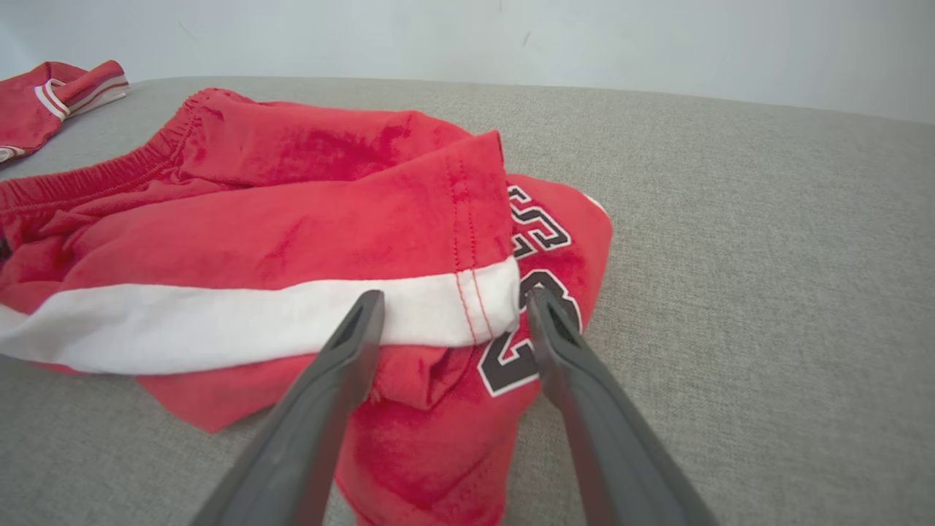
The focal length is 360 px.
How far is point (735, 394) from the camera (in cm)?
11.9
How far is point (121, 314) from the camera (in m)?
0.124
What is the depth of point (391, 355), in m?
0.107
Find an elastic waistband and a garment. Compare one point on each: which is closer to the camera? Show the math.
Elastic waistband: at (121, 176), depth ≈ 19.3 cm
Garment: at (202, 247), depth ≈ 12.8 cm
Comparison: 12.8 < 19.3
Closer to the camera: garment
